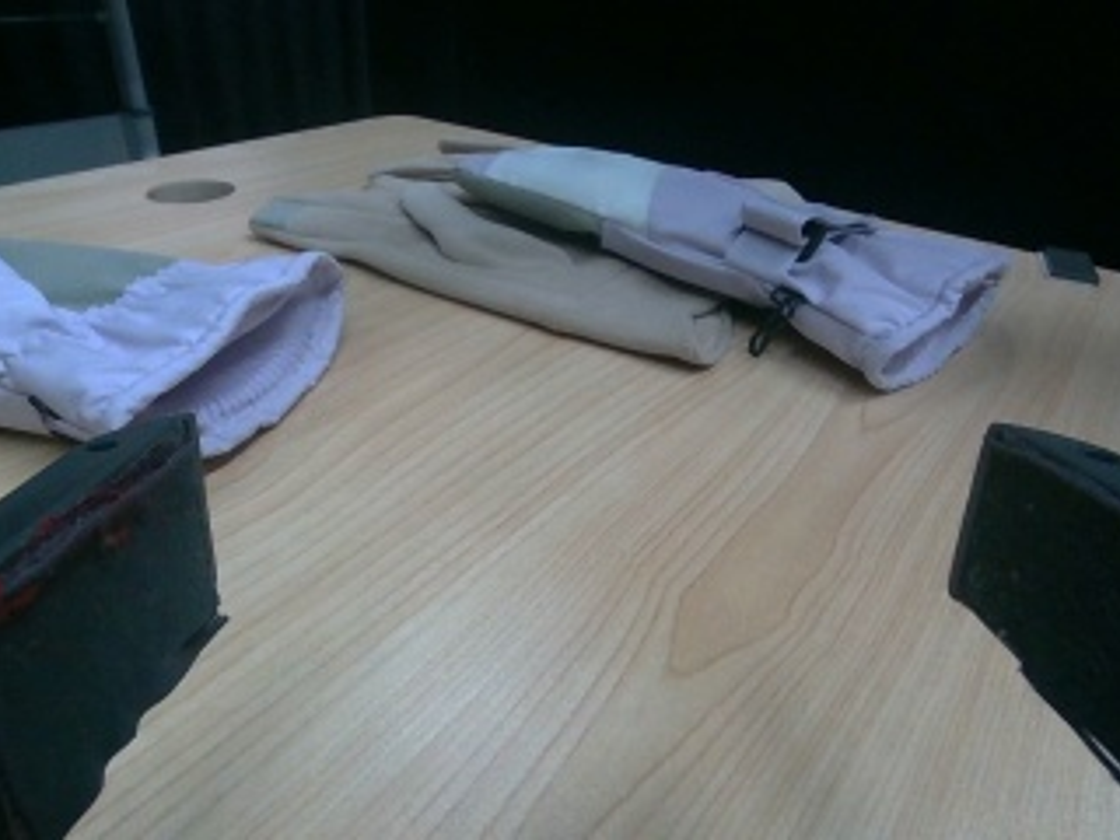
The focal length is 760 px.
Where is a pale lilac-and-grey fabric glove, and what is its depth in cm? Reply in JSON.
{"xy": [883, 288], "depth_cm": 26.4}
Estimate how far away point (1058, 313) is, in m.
0.33
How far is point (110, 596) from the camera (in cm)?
7.1
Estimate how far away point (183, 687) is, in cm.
15.5
